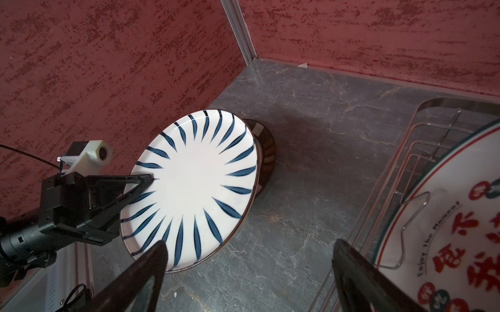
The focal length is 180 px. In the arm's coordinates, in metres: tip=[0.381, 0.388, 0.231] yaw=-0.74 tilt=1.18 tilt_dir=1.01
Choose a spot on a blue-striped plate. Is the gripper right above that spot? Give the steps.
Blue-striped plate: pixel (200, 160)
Going straight down, the gripper lands at: (305, 282)
Offset right in the picture ≈ -0.097 m
Offset up in the picture ≈ 0.128 m
Picture right, in the arm's axes = (cos(yaw), sin(yaw)) = (cos(-0.74), sin(-0.74)) = (0.738, -0.674)
Picture up, in the arm's axes = (-sin(yaw), cos(yaw)) = (0.674, 0.738)
Move = offset right × picture right + offset up × picture up = -0.097 × (0.738, -0.674) + 0.128 × (0.674, 0.738) = (0.015, 0.160) m
New position = tip + move = (0.381, 0.388) + (0.015, 0.160) = (0.396, 0.548) m
Length of the move = √(0.015² + 0.160²) = 0.161 m
Lined up (within 0.02 m)? 0.161 ≥ 0.02, so no
